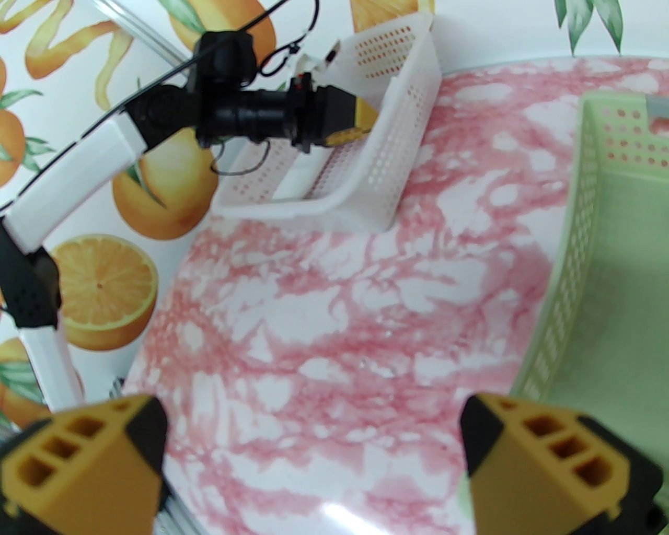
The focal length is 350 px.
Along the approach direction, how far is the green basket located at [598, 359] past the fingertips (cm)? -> 5.6 centimeters.
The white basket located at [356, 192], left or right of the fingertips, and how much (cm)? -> Right by 3.3 centimeters.
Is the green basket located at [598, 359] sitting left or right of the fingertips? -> Right.
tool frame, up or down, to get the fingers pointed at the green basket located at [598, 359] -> Down.
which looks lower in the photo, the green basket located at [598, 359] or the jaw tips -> The jaw tips.
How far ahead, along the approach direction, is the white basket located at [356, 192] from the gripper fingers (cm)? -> 22.3 centimeters.
